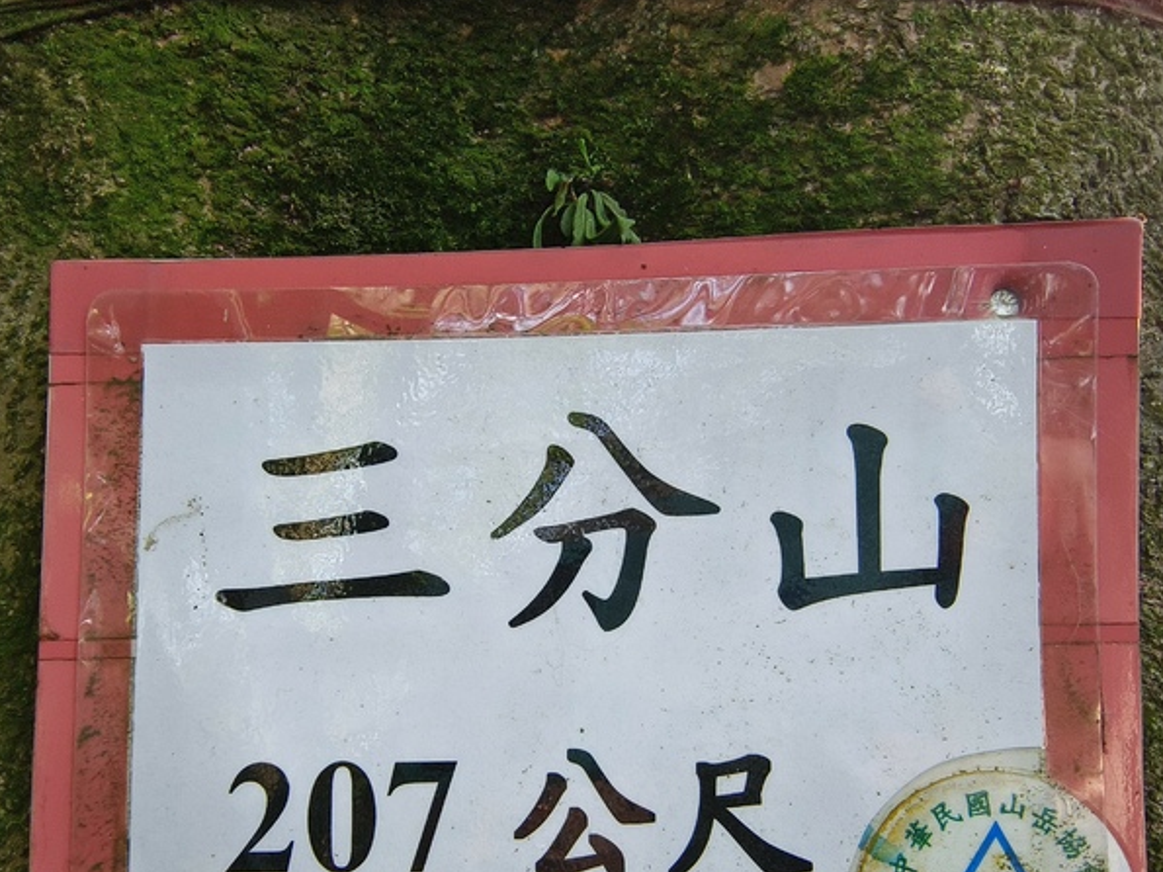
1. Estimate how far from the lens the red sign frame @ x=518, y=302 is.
39.7 cm
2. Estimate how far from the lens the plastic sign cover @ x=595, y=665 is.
38.8 cm
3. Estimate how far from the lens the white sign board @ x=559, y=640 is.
39.0 cm
